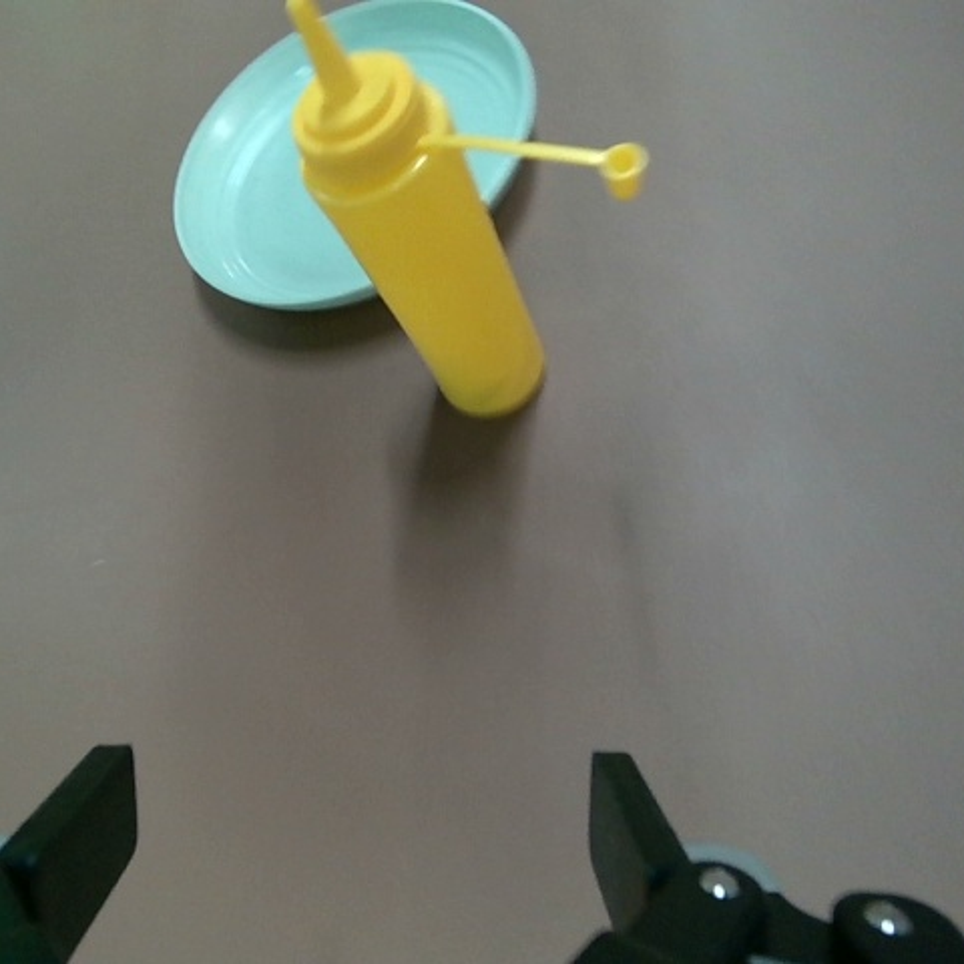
To face the mint-green plate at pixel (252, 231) head-on, the hand should translate 3.0 in left and 6.5 in up.
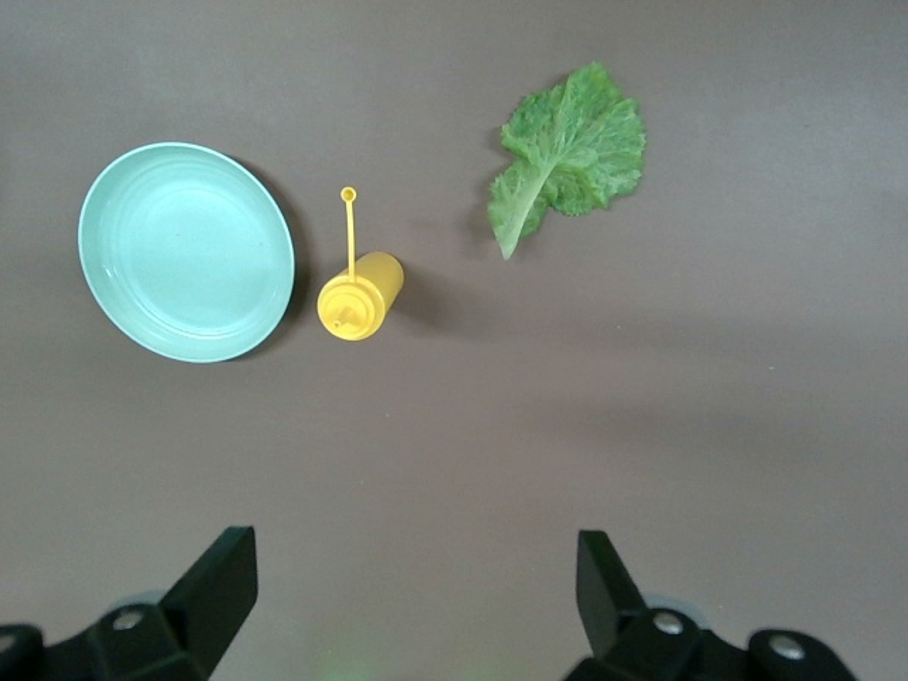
To face the yellow squeeze bottle head-on, the hand should translate 2.2 in left and 2.5 in up.
